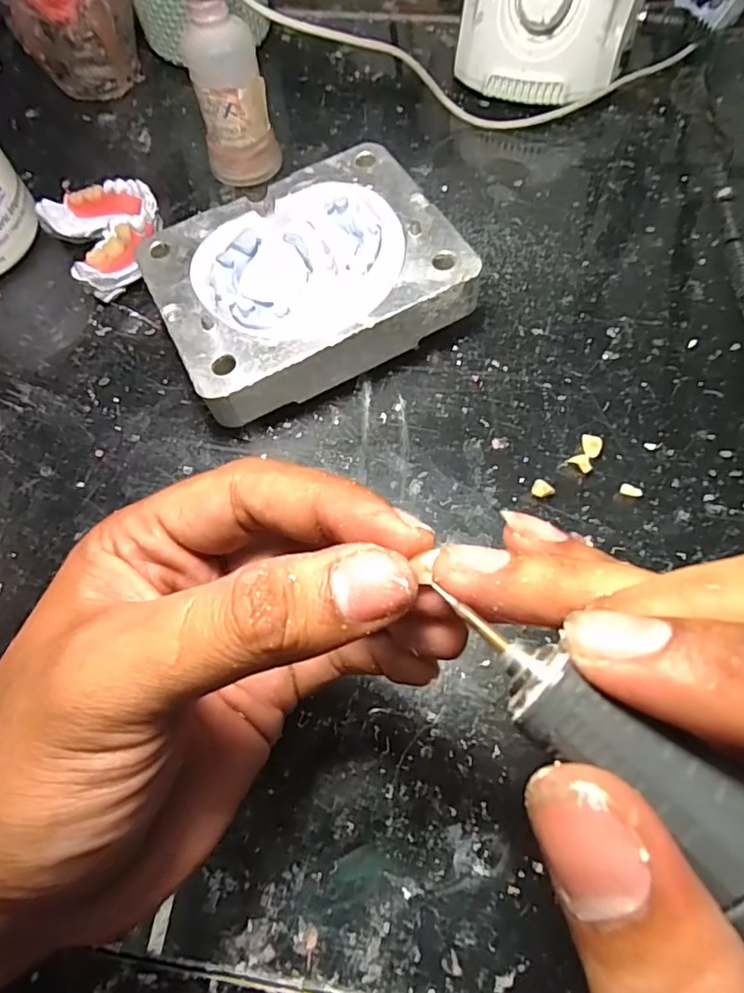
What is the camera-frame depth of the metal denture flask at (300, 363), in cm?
27.4
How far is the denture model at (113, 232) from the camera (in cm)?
29.9
